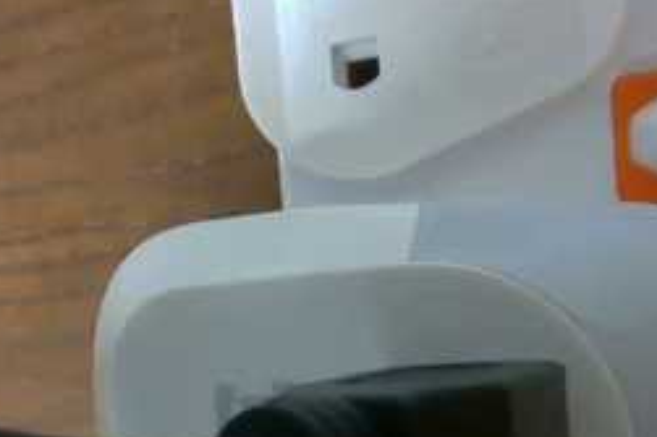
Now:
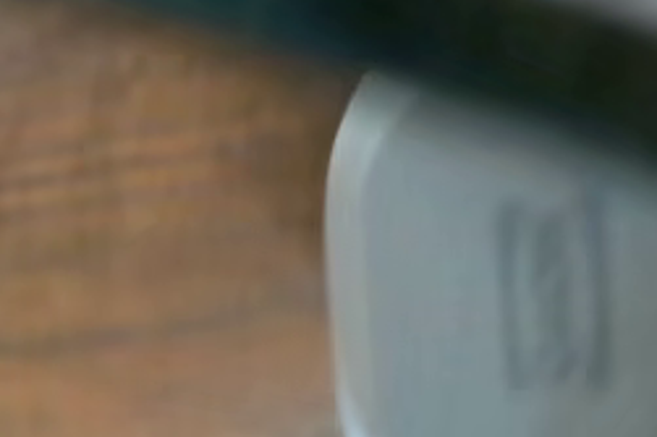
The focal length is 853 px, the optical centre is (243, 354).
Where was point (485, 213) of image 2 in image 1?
[208, 387]
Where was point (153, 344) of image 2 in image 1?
out of view
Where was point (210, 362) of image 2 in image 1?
out of view
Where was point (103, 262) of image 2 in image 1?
out of view
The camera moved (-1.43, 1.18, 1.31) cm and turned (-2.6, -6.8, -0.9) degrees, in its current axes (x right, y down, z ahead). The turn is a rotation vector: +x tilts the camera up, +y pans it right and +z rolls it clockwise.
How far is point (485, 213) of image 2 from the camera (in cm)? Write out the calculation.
In image 1: (208, 387)
Lens distortion: small
With the camera's turn undone = (208, 387) rotated by (2.6, 6.8, 0.9) degrees = (309, 349)
Parallax in x = 309 - 485 = -176 px
Pixels from centre = 309 - 243 = 66 px
Depth = (focal length · move right - pixels from centre · move ahead) / parallax = (853 · (-1.43) - 66 · 1.31) / (-176) = (-1219.79 - 86.46) / (-176) = -1306.25 / (-176) = 7.4 cm
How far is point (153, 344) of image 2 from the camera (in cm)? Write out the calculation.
In image 1: out of view, so can't triangulate
Estimated depth ≈ 16.7 cm
